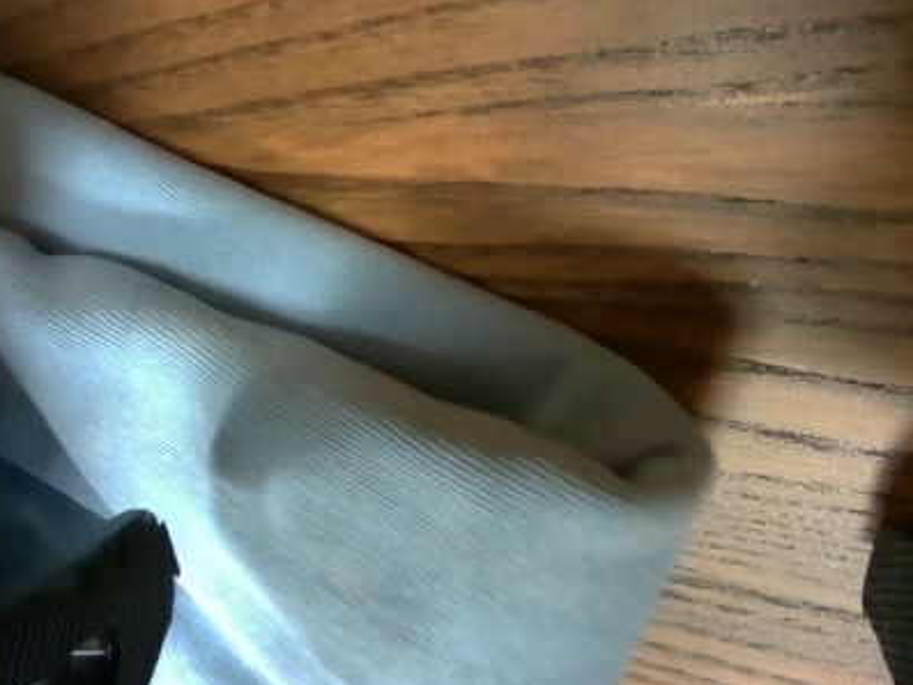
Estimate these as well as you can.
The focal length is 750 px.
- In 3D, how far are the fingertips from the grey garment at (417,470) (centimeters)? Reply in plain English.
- Around 1.7 centimetres, I'd say.
